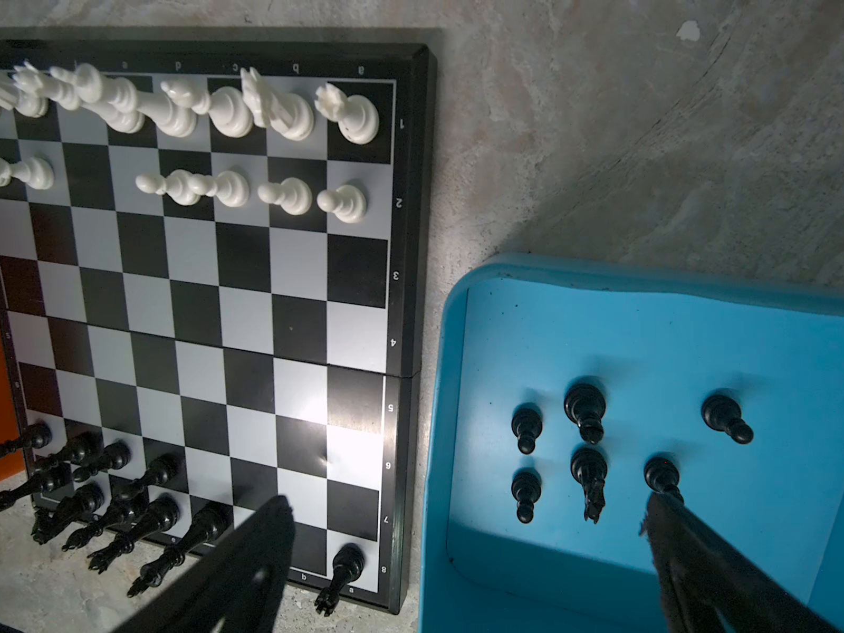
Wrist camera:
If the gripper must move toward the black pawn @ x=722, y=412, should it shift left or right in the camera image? Right.
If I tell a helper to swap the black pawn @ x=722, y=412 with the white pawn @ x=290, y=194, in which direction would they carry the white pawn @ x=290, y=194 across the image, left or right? Right.
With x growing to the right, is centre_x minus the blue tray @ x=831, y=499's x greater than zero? No.
